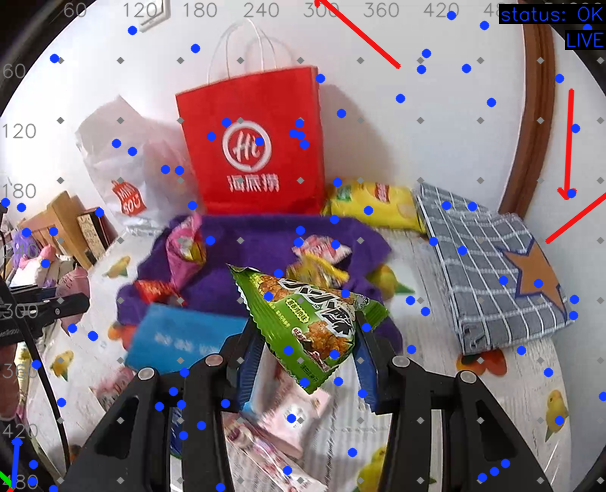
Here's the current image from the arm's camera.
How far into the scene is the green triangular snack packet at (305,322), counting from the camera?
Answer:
99 millimeters
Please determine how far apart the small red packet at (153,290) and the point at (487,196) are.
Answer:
684 millimeters
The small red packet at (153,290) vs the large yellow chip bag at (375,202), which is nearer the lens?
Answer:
The small red packet
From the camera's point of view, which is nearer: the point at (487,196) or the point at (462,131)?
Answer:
The point at (462,131)
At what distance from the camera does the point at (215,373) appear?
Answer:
68 millimeters
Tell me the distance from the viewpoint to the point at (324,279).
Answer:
270 millimeters
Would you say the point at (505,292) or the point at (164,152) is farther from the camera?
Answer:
The point at (164,152)
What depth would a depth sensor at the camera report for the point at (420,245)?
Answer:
358 millimeters
